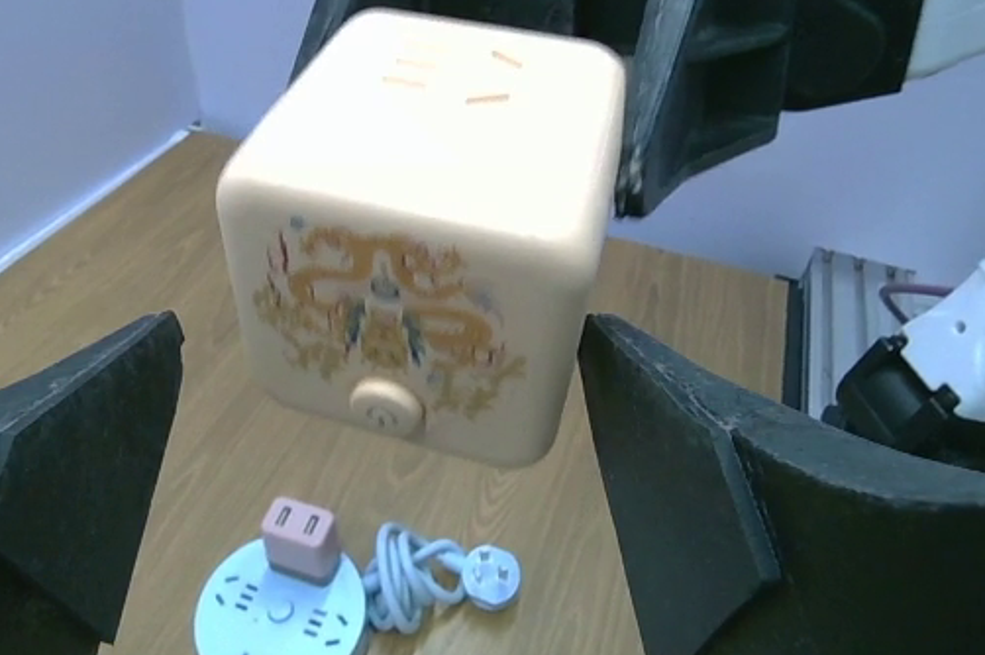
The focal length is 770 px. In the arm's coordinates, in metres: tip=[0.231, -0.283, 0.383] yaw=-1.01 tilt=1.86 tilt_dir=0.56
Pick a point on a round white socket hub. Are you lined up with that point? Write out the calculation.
Round white socket hub: pixel (279, 640)
Where the gripper would land if lowered vertically: (379, 327)
Offset right in the image ~ -0.067 m
Offset up in the image ~ 0.119 m, after correcting for the viewing angle (in raw pixels, the point is below the landing spot)
Image right, in the arm's axes = (cos(yaw), sin(yaw)) = (cos(-1.01), sin(-1.01)) = (0.532, -0.847)
Image up, in the arm's axes = (-sin(yaw), cos(yaw)) = (0.847, 0.532)
Move = offset right * image right + offset up * image up = -0.067 * (0.532, -0.847) + 0.119 * (0.847, 0.532) = (0.065, 0.120) m
Target = tip + move = (0.231, -0.283) + (0.065, 0.120) = (0.296, -0.163) m
Length of the move = sqrt(0.065**2 + 0.120**2) = 0.136 m
Lined up (within 0.02 m)? 0.136 >= 0.02, so no
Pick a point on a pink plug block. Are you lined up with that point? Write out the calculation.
Pink plug block: pixel (301, 536)
Where the gripper would land if lowered vertically: (379, 327)
Offset right in the image ~ -0.055 m
Offset up in the image ~ 0.154 m, after correcting for the viewing angle (in raw pixels, the point is below the landing spot)
Image right, in the arm's axes = (cos(yaw), sin(yaw)) = (cos(-1.01), sin(-1.01)) = (0.532, -0.847)
Image up, in the arm's axes = (-sin(yaw), cos(yaw)) = (0.847, 0.532)
Move = offset right * image right + offset up * image up = -0.055 * (0.532, -0.847) + 0.154 * (0.847, 0.532) = (0.101, 0.129) m
Target = tip + move = (0.231, -0.283) + (0.101, 0.129) = (0.332, -0.154) m
Length of the move = sqrt(0.101**2 + 0.129**2) = 0.164 m
Lined up (within 0.02 m)? 0.164 >= 0.02, so no
